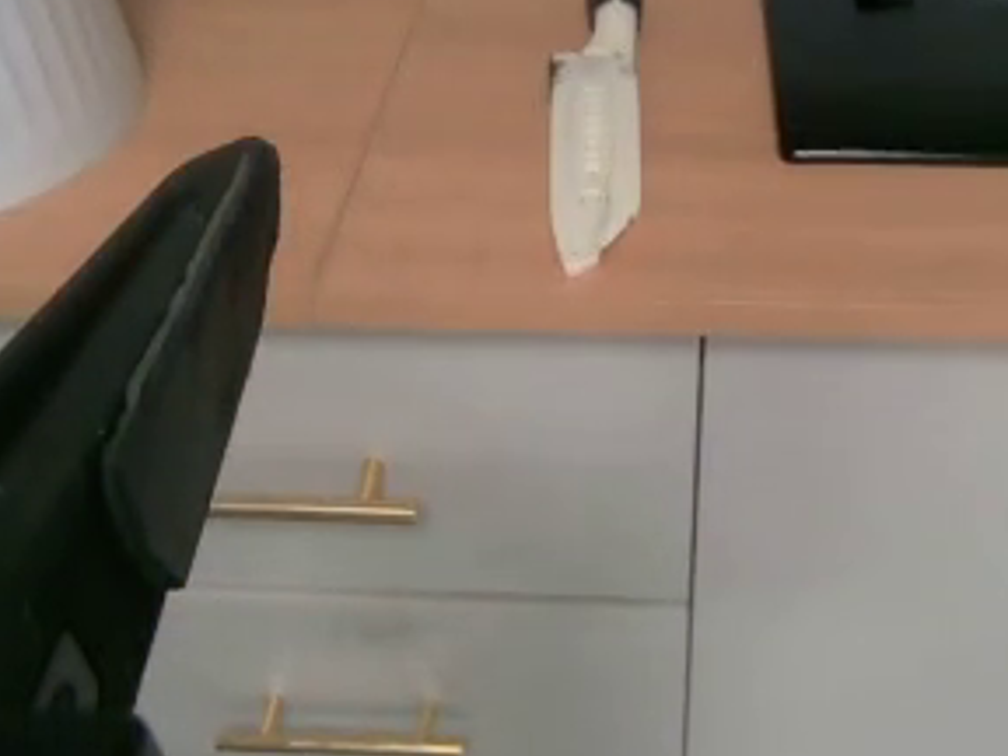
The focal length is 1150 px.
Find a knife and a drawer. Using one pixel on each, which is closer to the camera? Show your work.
Knife: pixel (589, 75), depth ≈ 52.4 cm
Drawer: pixel (551, 680), depth ≈ 62.6 cm
Comparison: 52.4 < 62.6
Closer: knife
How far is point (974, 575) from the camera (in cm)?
54.6
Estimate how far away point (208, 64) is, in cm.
55.8
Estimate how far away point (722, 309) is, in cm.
42.4
